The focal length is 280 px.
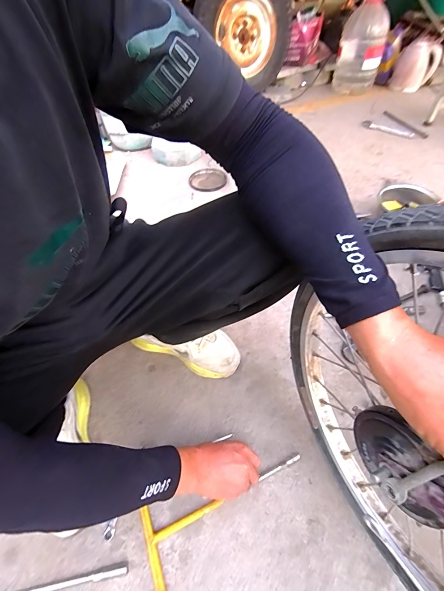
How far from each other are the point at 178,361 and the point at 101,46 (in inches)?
21.65

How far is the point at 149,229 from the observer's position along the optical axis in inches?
17.65

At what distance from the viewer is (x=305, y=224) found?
0.821 ft

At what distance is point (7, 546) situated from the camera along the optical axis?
1.512 feet

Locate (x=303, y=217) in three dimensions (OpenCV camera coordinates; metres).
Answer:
(0.073, -0.069, 0.253)

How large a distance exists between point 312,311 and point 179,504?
1.304ft

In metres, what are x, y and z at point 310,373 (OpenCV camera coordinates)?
(0.149, 0.132, 0.479)

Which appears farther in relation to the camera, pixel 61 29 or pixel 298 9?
pixel 298 9

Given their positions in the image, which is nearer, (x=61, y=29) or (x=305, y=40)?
(x=61, y=29)

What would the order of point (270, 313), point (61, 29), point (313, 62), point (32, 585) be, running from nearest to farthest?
point (61, 29) < point (32, 585) < point (270, 313) < point (313, 62)

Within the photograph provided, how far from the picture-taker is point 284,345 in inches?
26.30

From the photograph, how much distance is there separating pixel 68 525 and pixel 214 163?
116.2 cm

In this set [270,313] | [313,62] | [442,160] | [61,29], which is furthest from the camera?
[313,62]

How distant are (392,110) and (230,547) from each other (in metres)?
1.930

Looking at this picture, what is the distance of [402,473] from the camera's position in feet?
0.861

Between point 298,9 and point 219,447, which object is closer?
point 219,447

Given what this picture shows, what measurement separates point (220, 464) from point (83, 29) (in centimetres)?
50.4

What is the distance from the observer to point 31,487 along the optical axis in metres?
0.266

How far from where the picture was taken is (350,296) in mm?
213

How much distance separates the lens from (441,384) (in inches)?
6.89

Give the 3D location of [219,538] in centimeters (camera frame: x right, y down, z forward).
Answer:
(-0.3, 39.2, 45.6)

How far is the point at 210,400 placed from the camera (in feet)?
1.942

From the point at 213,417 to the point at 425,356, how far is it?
464 millimetres
